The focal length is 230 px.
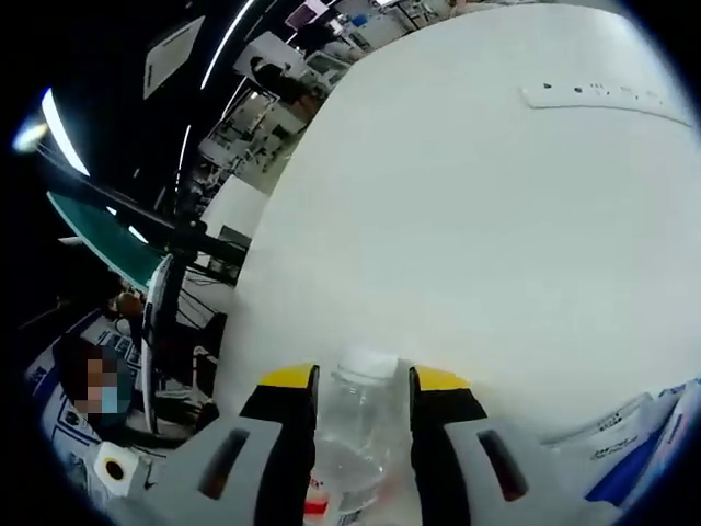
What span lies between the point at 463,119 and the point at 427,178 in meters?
0.078

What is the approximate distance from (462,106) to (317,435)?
33.4 cm

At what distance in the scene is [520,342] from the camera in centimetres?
9.3

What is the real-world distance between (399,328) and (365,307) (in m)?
0.034

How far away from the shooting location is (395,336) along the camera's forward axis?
14.4cm

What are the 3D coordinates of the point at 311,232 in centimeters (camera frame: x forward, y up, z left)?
(26.3, 3.9, 5.8)

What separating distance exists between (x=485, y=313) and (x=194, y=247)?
0.445 m

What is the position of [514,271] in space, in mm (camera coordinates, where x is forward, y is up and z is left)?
(109, -3, -85)

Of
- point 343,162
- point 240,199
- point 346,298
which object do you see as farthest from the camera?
point 240,199

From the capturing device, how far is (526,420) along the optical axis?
73 millimetres

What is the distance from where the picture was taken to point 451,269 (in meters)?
0.136

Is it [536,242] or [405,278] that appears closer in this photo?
[536,242]

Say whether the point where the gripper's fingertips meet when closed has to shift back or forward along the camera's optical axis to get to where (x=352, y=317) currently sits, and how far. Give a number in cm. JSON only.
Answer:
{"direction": "forward", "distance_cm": 4.7}

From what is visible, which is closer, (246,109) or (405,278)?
(405,278)

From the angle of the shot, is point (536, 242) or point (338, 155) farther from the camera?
point (338, 155)

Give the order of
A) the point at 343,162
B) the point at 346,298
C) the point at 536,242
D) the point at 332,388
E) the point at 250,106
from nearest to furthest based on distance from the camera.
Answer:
the point at 536,242 → the point at 332,388 → the point at 346,298 → the point at 343,162 → the point at 250,106

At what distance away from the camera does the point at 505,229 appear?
0.119m

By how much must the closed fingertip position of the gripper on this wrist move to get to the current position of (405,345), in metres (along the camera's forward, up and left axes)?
(0.010, 0.006, -0.016)

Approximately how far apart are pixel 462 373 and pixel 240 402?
29.5cm

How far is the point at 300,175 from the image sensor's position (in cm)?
36.4

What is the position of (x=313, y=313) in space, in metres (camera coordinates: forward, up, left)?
(0.207, -0.044, 0.044)

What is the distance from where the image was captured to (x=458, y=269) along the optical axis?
0.133 meters

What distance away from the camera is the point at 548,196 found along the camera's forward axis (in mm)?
104

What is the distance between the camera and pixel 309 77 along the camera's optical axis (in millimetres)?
2329

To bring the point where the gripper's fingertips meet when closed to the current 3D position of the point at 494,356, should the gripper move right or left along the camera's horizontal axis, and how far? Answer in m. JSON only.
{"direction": "right", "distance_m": 0.058}

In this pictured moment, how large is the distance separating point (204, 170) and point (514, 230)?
563.0 cm

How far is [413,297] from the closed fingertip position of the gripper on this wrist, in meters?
0.046
